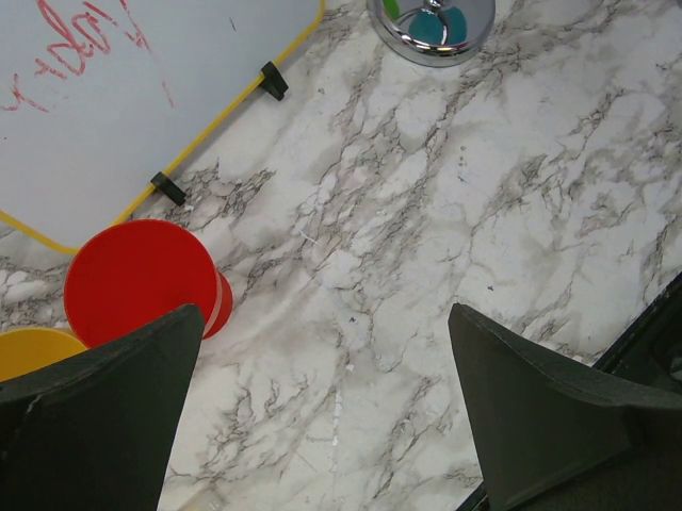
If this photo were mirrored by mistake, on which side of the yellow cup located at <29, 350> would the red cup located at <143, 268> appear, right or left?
left
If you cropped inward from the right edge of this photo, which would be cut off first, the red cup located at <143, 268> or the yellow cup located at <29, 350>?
the red cup
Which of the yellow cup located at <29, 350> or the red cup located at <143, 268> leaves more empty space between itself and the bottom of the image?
the red cup
